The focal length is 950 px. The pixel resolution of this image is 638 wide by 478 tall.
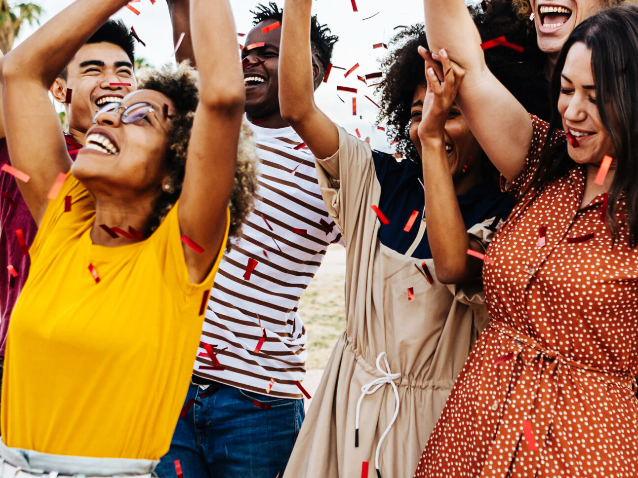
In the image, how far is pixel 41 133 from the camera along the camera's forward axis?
8.91ft

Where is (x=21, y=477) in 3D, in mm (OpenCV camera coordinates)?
(-713, 573, 2400)

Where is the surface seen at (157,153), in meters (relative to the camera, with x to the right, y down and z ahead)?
(-0.45, -0.24, 2.69)

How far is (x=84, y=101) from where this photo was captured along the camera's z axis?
12.6 ft

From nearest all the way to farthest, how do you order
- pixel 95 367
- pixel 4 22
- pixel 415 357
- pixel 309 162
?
1. pixel 95 367
2. pixel 415 357
3. pixel 309 162
4. pixel 4 22

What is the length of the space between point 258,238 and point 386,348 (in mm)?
873

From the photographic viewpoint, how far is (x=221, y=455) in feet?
11.0

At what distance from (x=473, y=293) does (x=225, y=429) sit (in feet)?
3.58

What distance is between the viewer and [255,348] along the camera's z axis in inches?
134

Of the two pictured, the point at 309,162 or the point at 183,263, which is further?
the point at 309,162

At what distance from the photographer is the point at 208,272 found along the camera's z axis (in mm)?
2548

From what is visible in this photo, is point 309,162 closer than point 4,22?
Yes

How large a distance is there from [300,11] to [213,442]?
152cm

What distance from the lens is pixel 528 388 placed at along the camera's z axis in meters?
2.46

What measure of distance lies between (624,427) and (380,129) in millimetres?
1421

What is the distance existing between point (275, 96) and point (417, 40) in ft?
2.77

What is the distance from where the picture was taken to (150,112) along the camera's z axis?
2.71m

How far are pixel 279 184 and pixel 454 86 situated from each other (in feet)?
3.62

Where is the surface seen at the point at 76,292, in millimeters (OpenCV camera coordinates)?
(-618, 135, 2507)

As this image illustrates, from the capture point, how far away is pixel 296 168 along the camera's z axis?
3572 millimetres

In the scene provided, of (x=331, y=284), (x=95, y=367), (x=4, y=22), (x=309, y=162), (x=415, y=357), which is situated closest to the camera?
(x=95, y=367)

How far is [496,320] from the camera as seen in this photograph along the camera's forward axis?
2621 millimetres
